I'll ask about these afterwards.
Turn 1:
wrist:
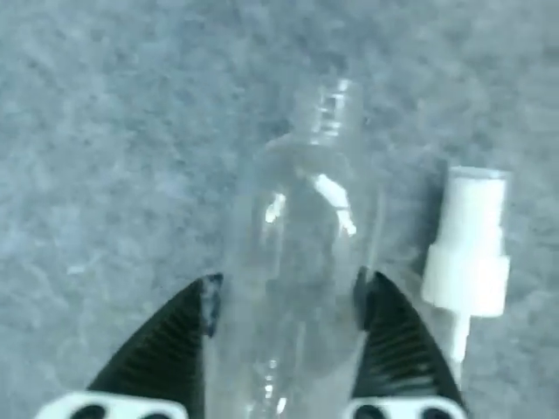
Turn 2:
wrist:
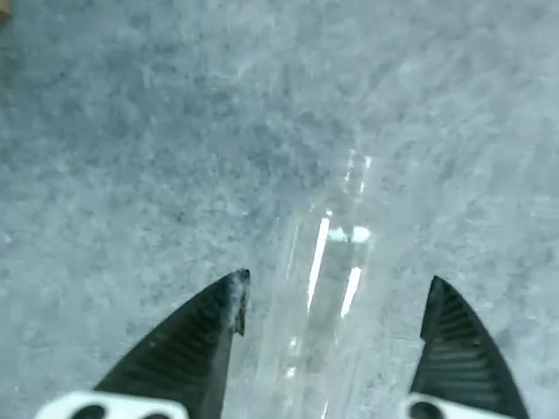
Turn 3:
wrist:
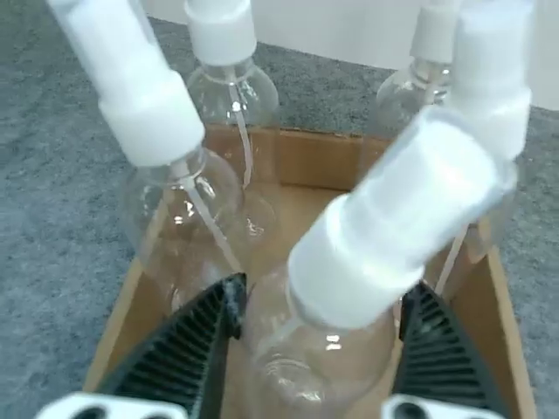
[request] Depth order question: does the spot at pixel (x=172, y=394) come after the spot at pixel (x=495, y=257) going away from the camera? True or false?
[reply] false
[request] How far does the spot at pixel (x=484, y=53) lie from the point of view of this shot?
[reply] about 9.5 cm
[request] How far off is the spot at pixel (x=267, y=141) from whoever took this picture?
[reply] about 17.8 cm
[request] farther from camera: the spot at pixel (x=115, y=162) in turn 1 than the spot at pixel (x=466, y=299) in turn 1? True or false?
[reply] true
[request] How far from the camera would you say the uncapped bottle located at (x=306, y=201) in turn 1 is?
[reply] about 12.1 cm
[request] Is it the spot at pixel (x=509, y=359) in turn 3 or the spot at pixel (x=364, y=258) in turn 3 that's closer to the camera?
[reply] the spot at pixel (x=364, y=258) in turn 3
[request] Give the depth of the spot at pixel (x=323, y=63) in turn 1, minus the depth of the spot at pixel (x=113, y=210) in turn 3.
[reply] -11.0 cm
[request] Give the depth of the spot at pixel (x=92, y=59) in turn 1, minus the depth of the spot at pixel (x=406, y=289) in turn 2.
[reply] -4.7 cm
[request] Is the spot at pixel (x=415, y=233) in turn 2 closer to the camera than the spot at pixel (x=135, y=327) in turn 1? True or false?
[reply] false
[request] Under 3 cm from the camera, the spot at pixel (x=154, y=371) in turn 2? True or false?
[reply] false
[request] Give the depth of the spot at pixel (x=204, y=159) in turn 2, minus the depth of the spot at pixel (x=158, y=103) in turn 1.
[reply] 2.8 cm
